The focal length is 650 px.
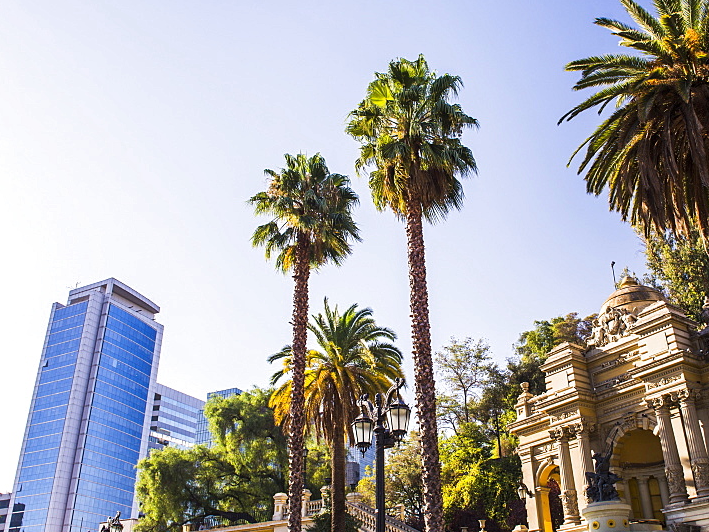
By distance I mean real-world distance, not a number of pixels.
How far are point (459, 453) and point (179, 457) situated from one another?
848 inches

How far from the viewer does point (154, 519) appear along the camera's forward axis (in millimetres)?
47671

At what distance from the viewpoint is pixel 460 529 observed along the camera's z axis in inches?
1554

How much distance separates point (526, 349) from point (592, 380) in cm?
2214

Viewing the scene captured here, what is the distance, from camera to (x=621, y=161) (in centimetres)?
1879

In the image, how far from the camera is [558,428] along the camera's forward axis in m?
27.4

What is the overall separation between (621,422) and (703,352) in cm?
442

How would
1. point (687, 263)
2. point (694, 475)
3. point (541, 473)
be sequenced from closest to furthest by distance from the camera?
1. point (694, 475)
2. point (541, 473)
3. point (687, 263)

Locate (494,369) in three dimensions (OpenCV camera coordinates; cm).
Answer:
(1097, 812, 5007)

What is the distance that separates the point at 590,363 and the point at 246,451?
1180 inches

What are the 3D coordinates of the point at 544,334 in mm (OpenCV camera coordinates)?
(14542, 5248, 48692)

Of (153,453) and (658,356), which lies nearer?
(658,356)

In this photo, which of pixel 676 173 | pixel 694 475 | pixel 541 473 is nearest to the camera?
pixel 676 173

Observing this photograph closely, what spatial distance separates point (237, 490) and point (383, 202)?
32.5 m

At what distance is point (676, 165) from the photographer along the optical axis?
16347 mm

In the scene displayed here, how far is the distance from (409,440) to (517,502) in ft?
39.0

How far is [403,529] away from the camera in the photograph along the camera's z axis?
33194 mm

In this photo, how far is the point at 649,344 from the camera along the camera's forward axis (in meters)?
25.3

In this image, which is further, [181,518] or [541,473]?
[181,518]

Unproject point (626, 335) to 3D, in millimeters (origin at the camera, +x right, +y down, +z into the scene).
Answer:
(11781, 3009, 27251)

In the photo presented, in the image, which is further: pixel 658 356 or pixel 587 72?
pixel 658 356

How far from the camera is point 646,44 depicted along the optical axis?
17.1m

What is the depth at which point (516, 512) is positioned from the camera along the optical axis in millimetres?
37328
